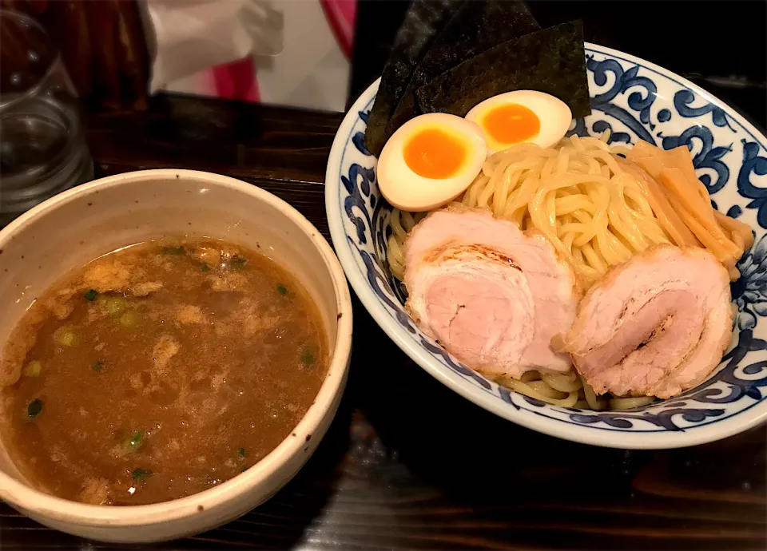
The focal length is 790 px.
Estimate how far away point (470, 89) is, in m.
0.401
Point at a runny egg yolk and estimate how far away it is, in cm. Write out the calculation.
Position in the image: (511, 124)
Opposite edges: (482, 122), (540, 124)
Size in the image = sqrt((540 - 482)**2 + (124 - 122)**2) = 58 px
Actual size ~ 3.0 cm
Distance from the camera = focal length * actual size / size in the image = 790 * 3.0 / 58 = 40.9 cm
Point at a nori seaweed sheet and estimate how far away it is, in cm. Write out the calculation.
Position in the image: (516, 72)
Opposite edges: (415, 94), (585, 57)
Size in the image = sqrt((585 - 415)**2 + (94 - 57)**2) = 174 px
Actual size ~ 8.8 cm
Distance from the camera = focal length * actual size / size in the image = 790 * 8.8 / 174 = 40.0 cm
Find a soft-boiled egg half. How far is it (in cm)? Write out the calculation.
Position in the image: (431, 161)
Opposite edges: (382, 193), (479, 128)
Size in the image = sqrt((479 - 382)**2 + (193 - 128)**2) = 117 px
Actual size ~ 5.6 cm
Distance from the camera = focal length * actual size / size in the image = 790 * 5.6 / 117 = 37.8 cm
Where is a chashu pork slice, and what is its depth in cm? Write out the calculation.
Position in the image: (653, 323)
Opposite edges: (580, 373), (727, 274)
Size in the image = sqrt((727 - 580)**2 + (373 - 274)**2) = 177 px
Actual size ~ 7.8 cm
Distance from the camera = focal length * actual size / size in the image = 790 * 7.8 / 177 = 34.8 cm
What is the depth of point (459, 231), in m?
0.362
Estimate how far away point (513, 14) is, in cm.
40.1
